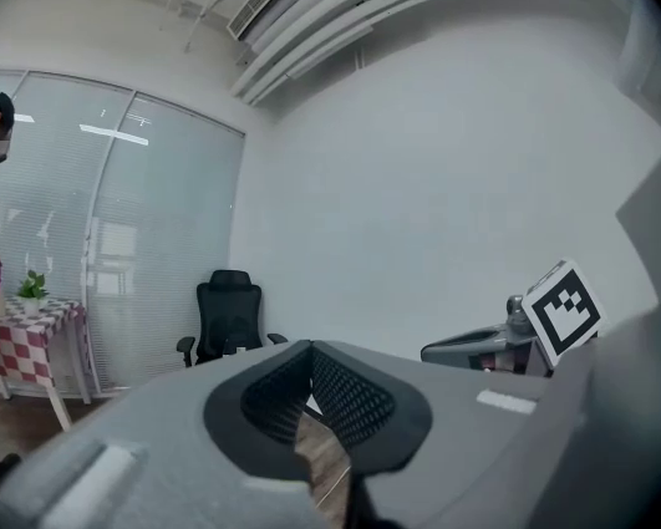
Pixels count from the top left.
When pixel 247,230 and pixel 179,242 are compared by distance to the camera, the closer is pixel 179,242.
When pixel 186,289 and pixel 279,118 are compared by distance to the camera, the closer is pixel 186,289.
When pixel 428,178 and pixel 321,321 are compared by distance to the camera, the closer is pixel 428,178.
The actual distance between pixel 279,118 and pixel 451,196 is close to 190.4cm.
Pixel 451,196 sits 80.3cm from the camera.
Pixel 321,321 and pixel 247,230 are 110.0cm apart.
